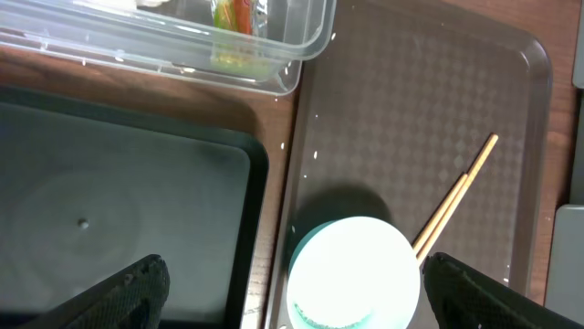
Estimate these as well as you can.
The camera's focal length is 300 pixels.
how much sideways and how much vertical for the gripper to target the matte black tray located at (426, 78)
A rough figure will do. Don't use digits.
Right by fourteen centimetres, up by two centimetres
